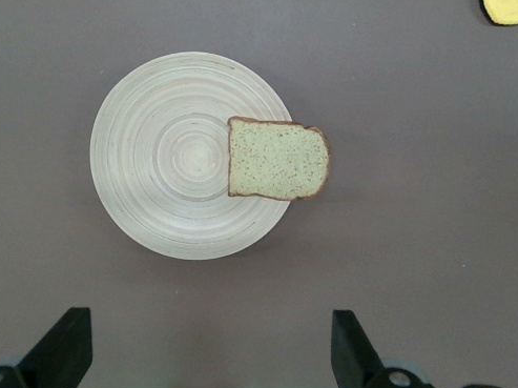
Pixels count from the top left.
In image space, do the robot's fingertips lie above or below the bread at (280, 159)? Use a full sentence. The robot's fingertips appear below the bread at (280, 159) in the picture.
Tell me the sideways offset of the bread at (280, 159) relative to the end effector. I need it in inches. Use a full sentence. For the fingers to line up with the bread at (280, 159), the hand should shift 2.6 in right.
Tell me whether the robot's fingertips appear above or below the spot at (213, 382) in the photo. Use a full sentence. In the photo, the robot's fingertips are above the spot at (213, 382).
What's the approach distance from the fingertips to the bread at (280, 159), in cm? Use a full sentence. To be level with the bread at (280, 159), the gripper must still advance 40.2 cm.
